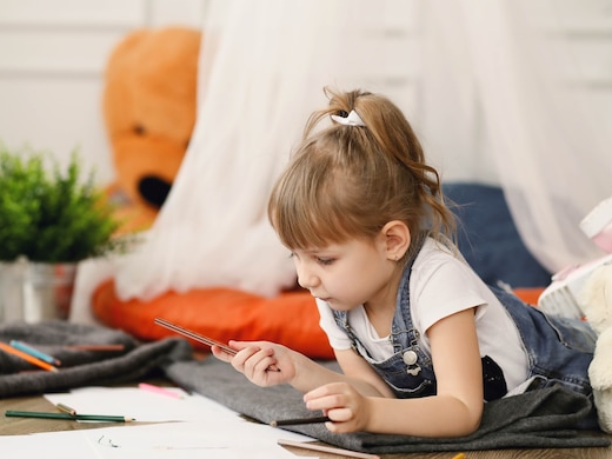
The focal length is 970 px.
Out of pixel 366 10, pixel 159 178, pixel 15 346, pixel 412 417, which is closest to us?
pixel 412 417

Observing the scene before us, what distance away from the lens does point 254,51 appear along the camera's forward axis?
2195 millimetres

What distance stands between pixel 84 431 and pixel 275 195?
1.36 ft

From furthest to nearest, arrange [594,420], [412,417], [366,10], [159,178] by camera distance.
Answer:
[159,178] → [366,10] → [594,420] → [412,417]

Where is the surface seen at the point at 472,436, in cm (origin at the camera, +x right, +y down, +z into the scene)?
(21, 26, 122)

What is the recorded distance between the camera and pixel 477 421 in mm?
1194

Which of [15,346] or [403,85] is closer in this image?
[15,346]

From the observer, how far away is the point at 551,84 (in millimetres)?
2331

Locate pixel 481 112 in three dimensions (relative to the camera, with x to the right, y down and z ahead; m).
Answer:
(0.46, -0.31, 2.52)

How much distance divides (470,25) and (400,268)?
1.18 m

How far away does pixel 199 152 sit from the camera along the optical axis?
2229 mm

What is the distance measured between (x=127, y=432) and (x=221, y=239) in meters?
0.92

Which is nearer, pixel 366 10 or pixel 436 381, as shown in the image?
pixel 436 381

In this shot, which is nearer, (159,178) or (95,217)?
(95,217)

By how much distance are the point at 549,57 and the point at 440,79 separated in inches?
13.3

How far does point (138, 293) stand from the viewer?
2.23 meters

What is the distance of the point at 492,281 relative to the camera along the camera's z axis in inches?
89.9

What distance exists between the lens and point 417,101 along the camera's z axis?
8.65 feet

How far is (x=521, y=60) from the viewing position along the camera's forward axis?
229cm

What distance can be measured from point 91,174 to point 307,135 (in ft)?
3.91

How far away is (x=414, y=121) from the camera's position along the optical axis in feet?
7.90

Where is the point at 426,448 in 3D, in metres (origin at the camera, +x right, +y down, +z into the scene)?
(0.15, 0.27, 1.18)

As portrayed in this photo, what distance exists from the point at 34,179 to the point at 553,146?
1.24 m
